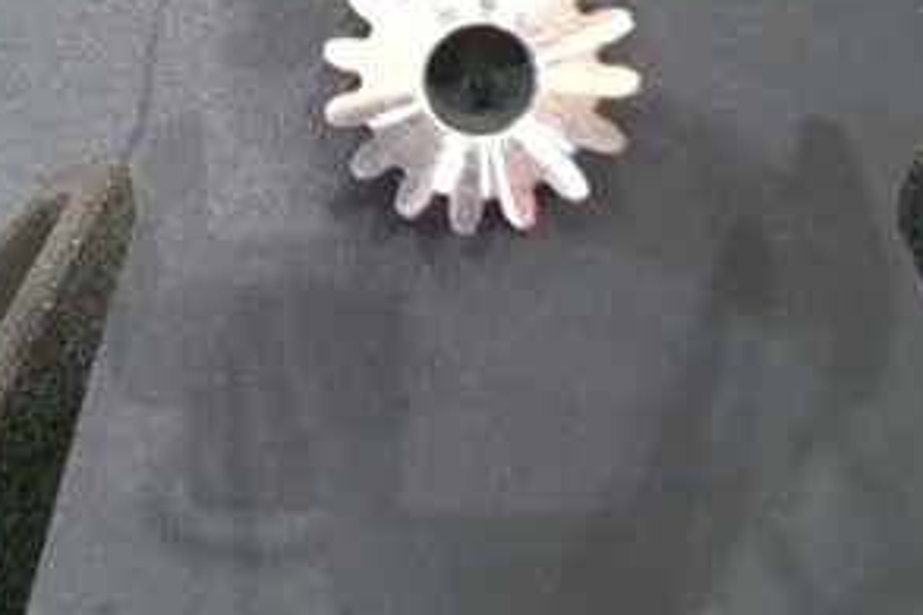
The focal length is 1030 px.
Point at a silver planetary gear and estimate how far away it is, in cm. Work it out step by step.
Location: (483, 86)
Endpoints: (360, 75), (637, 75)
Span in pixels = 637 - 360 = 277 px
Physical span: about 3.8 cm
Distance = focal length * physical span / span in pixels = 1030 * 3.8 / 277 = 14.1 cm
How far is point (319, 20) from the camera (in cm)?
16.0
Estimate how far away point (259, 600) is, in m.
0.191
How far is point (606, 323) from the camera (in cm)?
17.3
